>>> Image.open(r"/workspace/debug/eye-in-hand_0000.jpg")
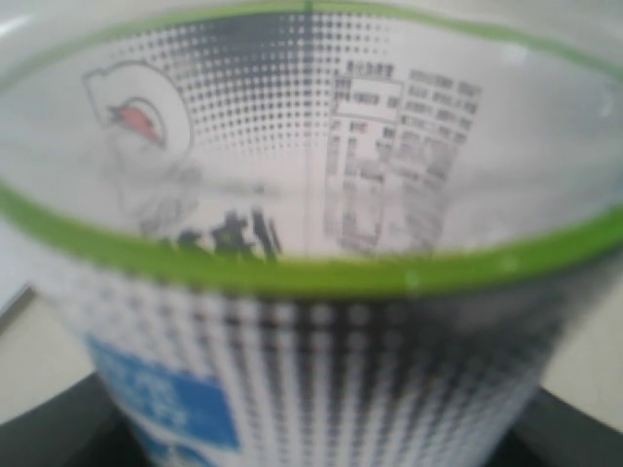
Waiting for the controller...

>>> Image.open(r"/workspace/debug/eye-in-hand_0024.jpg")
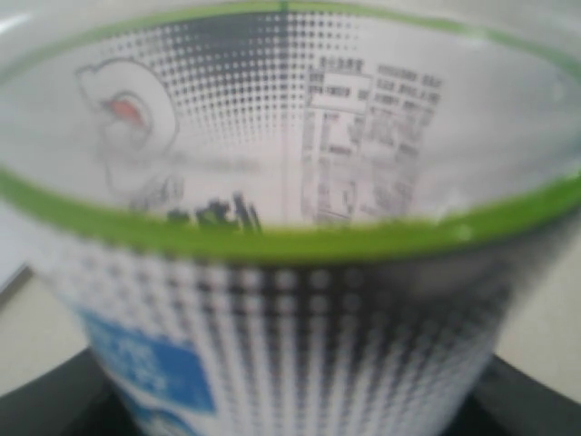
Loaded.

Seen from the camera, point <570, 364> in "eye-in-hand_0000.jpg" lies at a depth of 0.177 metres.
